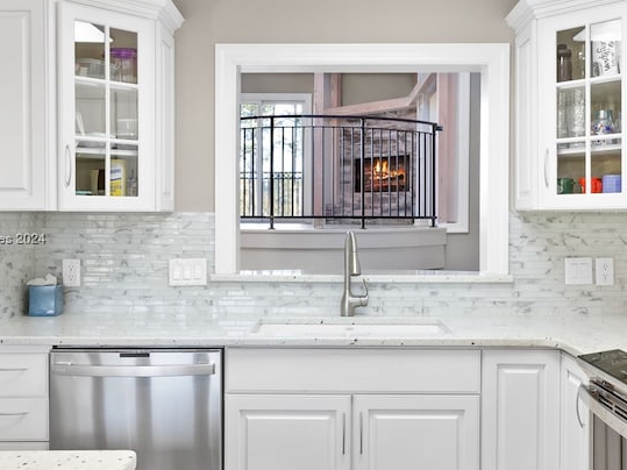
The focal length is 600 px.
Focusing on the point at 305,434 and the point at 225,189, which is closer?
the point at 305,434

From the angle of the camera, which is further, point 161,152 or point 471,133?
point 471,133

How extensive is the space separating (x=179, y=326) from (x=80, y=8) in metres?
1.34

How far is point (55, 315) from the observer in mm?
2712

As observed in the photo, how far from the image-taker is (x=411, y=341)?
2.20m

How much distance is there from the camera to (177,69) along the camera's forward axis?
9.15ft

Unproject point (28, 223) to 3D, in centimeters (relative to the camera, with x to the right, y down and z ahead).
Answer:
(-130, -5, 277)

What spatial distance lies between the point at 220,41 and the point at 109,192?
34.5 inches

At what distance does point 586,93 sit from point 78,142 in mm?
2074

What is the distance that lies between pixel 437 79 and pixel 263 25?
325cm

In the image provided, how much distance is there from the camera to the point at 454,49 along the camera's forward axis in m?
2.73

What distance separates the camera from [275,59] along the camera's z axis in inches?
109

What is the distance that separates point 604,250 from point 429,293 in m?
0.82

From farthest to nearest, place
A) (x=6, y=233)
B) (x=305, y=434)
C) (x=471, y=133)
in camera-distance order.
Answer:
(x=471, y=133)
(x=6, y=233)
(x=305, y=434)

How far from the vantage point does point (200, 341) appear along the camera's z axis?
2.23 metres

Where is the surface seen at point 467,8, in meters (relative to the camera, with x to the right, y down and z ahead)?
(0.71, -1.04, 2.74)

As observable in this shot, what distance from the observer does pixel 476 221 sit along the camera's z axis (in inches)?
206

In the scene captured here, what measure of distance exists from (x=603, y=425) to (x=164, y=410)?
1502 millimetres

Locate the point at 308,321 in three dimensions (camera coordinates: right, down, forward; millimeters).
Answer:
(-20, 390, 2693)

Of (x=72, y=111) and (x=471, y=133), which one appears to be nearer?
(x=72, y=111)

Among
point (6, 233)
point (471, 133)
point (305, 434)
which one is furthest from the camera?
point (471, 133)

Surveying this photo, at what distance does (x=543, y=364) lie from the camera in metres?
2.20

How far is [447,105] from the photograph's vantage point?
550 cm
